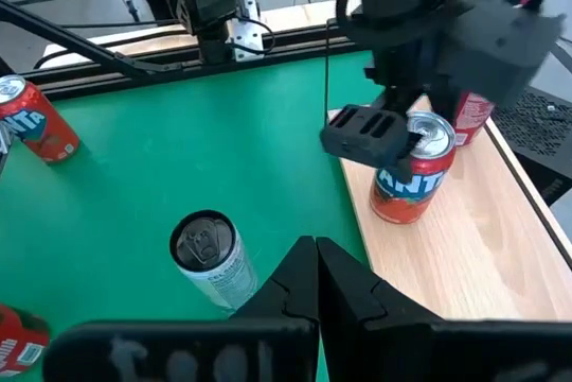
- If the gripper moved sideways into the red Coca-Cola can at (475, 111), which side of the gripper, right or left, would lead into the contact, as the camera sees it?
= right
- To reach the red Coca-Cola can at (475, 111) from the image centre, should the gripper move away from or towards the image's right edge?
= towards
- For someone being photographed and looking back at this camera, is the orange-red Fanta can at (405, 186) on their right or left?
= left
